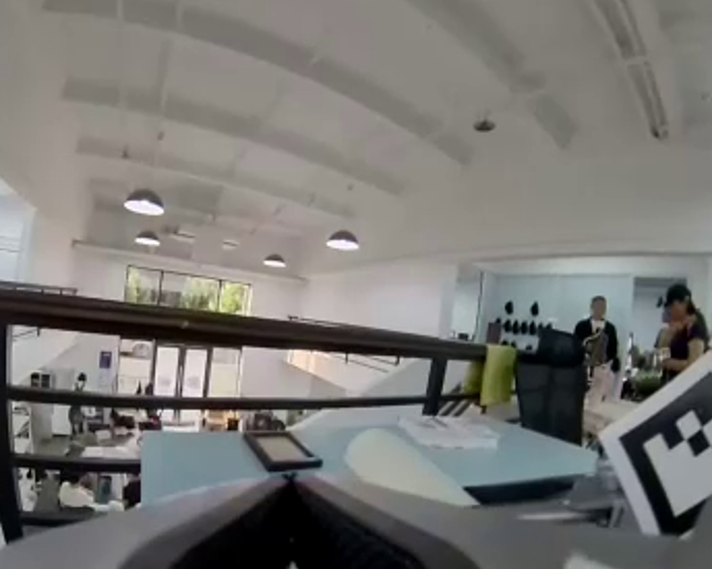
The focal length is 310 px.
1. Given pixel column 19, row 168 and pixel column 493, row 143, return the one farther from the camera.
pixel column 493, row 143
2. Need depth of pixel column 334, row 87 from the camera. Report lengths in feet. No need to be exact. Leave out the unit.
10
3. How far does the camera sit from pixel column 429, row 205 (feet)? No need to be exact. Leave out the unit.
16
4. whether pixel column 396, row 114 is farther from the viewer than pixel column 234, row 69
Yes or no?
yes
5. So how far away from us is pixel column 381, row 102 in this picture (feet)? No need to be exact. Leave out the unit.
11
